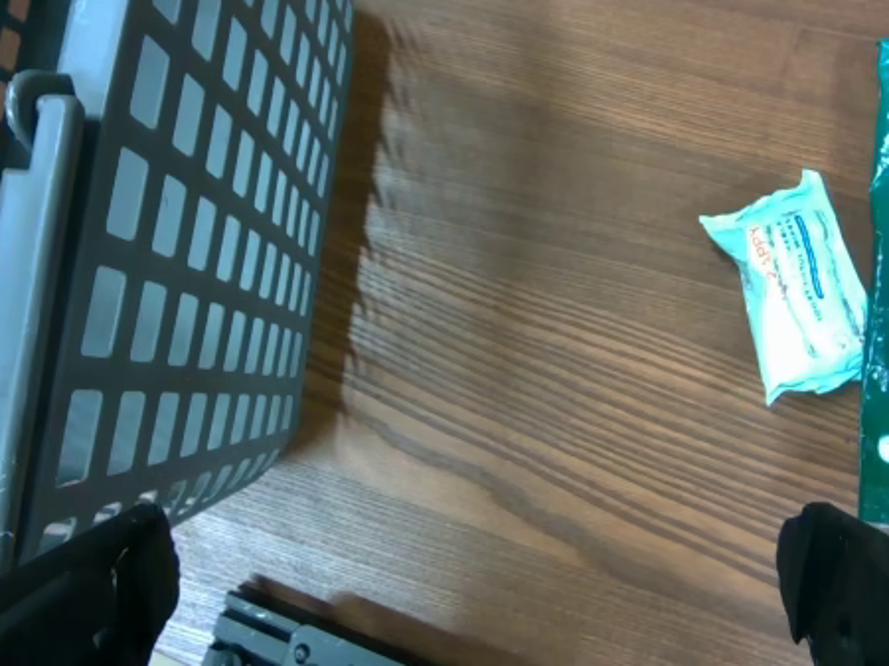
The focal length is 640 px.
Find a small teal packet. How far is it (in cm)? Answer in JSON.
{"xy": [777, 238], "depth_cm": 36.1}
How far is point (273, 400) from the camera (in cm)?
35.3
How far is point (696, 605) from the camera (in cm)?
37.5
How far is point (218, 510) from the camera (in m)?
0.42
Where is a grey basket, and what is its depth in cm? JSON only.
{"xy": [123, 402], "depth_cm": 20.2}
